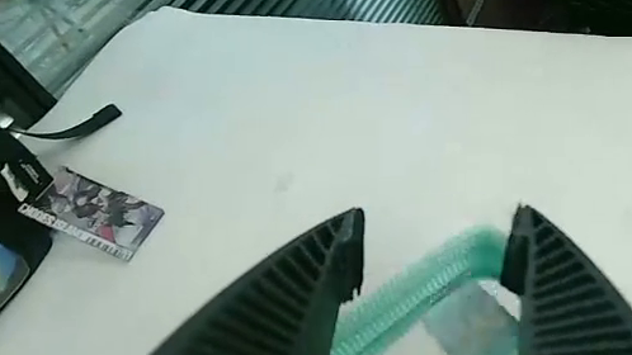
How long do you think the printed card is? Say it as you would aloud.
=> Ten centimetres.
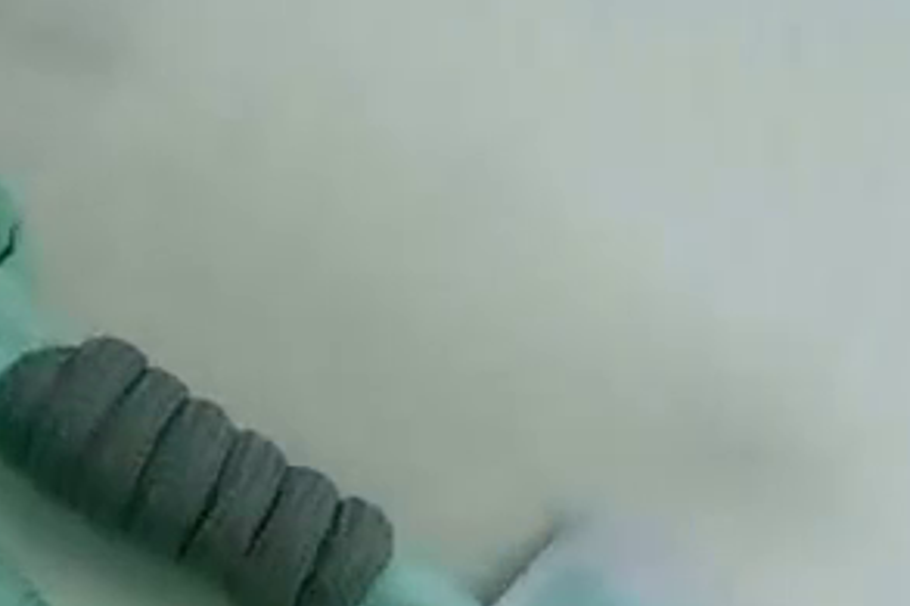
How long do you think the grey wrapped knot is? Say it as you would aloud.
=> Five centimetres.
